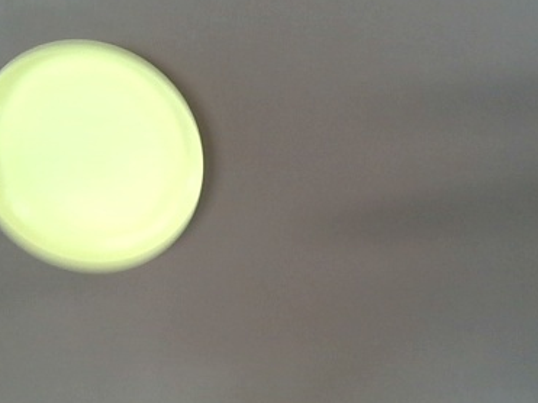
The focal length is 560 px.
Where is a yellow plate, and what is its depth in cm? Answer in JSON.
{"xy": [86, 151], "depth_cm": 45.4}
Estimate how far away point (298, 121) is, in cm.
45.3
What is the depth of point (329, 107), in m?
0.449
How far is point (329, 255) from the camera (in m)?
0.500
